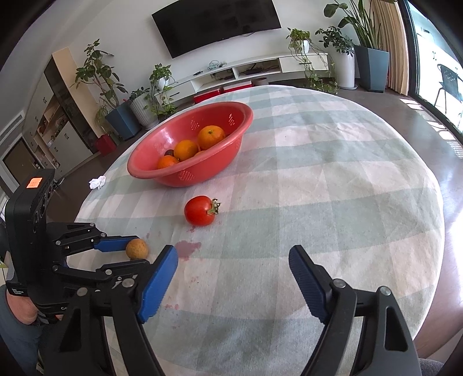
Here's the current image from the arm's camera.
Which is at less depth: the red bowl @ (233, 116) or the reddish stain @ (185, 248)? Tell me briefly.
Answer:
The reddish stain is in front.
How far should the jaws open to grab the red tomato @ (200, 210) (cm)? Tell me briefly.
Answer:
Around 3.2cm, I'd say.
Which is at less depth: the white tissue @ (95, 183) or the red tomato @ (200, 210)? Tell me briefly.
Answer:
The red tomato is closer.
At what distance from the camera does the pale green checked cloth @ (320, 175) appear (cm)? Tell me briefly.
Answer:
Maybe 18.0cm.
